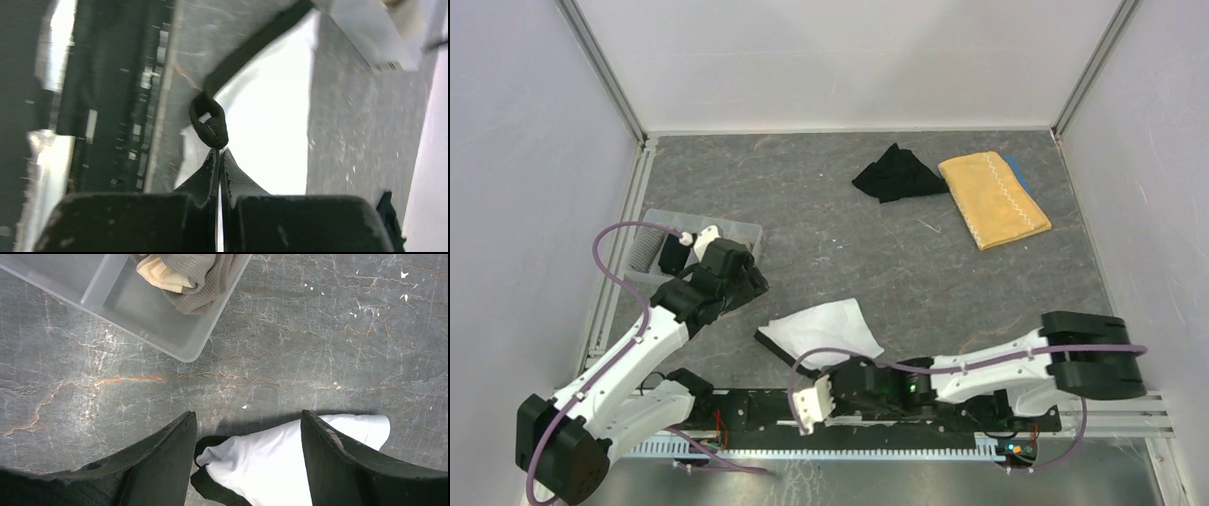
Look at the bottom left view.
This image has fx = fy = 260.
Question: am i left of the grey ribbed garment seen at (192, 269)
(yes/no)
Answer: No.

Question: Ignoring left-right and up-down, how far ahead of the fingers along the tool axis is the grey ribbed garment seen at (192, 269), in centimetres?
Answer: 6.6

